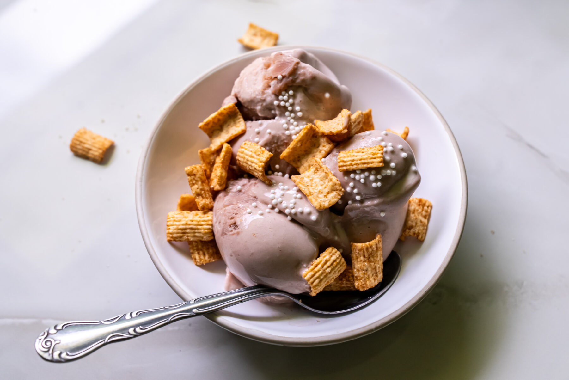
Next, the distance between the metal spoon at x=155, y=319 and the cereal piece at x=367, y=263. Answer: Measured in 3D, the distance from the metal spoon at x=155, y=319 to the cereal piece at x=367, y=263 is 9.4 centimetres.
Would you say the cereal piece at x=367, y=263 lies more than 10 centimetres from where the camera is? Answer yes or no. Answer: yes
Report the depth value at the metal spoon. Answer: From where the picture was taken, the metal spoon is about 20.3 centimetres away.
